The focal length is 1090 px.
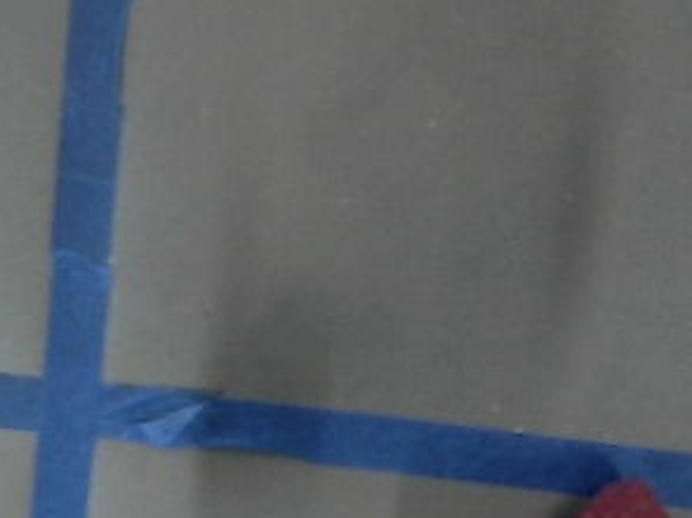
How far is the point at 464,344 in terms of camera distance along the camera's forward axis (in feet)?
0.60

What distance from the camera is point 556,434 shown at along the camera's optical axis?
189 millimetres

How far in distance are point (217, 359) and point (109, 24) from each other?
5.7 cm

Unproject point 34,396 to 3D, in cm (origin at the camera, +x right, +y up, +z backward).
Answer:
(-5.2, -2.3, -17.9)

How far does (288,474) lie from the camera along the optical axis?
0.19 m

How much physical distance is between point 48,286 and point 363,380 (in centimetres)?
5.5

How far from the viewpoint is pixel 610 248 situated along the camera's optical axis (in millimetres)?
183

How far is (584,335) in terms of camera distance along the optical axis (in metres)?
0.19

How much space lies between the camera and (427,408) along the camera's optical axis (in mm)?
186

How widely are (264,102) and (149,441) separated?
0.06 metres

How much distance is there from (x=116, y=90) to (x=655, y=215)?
0.09m

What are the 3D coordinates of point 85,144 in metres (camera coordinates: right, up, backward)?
(-0.042, 0.018, -0.172)

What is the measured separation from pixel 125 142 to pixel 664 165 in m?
0.09

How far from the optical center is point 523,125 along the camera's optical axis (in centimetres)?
17.8

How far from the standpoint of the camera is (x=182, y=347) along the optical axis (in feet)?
0.59

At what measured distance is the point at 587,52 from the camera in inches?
6.96

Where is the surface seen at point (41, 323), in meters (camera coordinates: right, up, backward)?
(-0.050, -0.011, -0.177)
